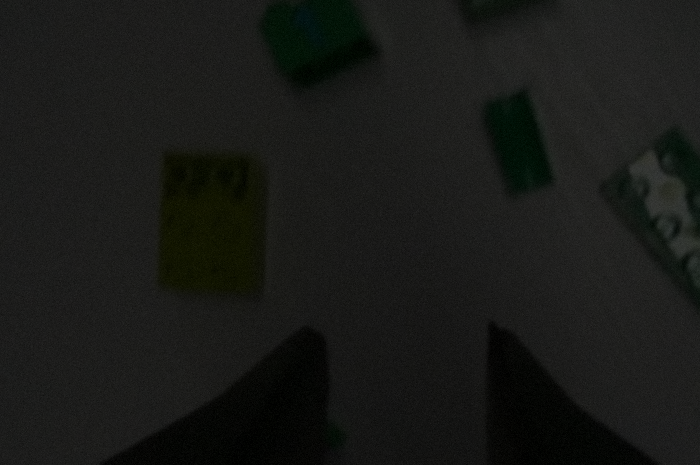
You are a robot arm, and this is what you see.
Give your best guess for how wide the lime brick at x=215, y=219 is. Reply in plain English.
The width across the lime brick at x=215, y=219 works out to 3.5 centimetres.
